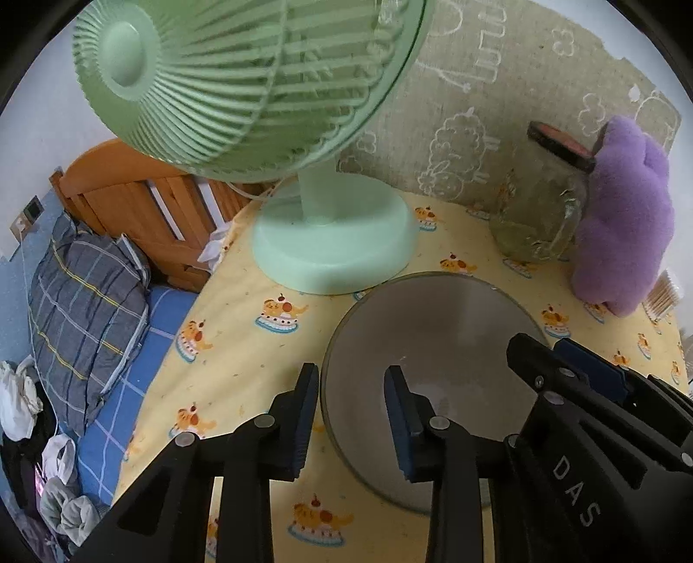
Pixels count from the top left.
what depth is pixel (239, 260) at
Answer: Somewhere near 24.4 centimetres.
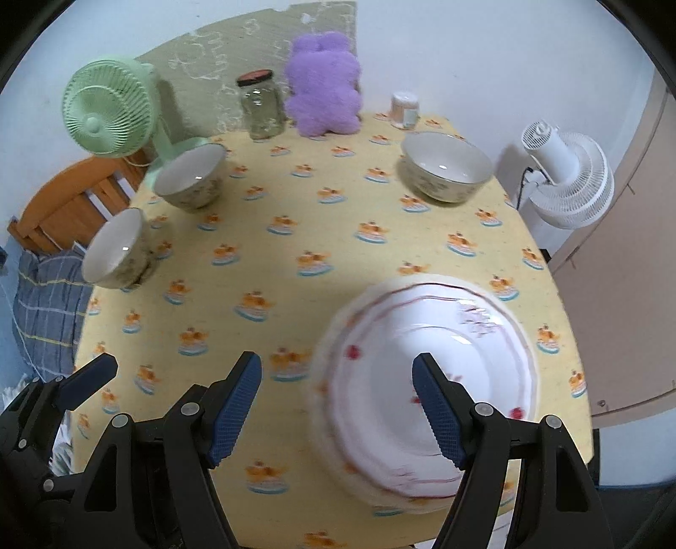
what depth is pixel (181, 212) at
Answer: Somewhere near 35.8 centimetres.
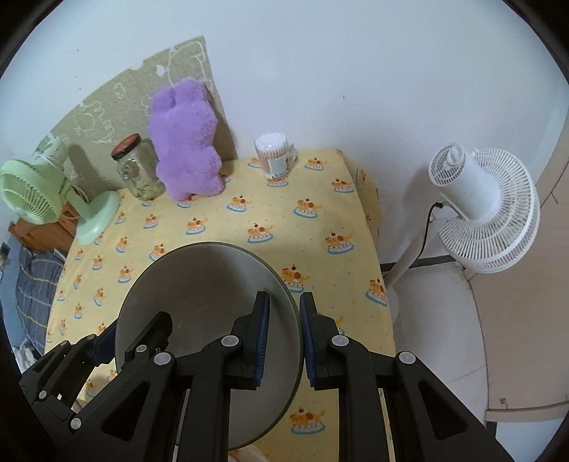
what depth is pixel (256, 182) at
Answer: Somewhere near 38.3 centimetres.
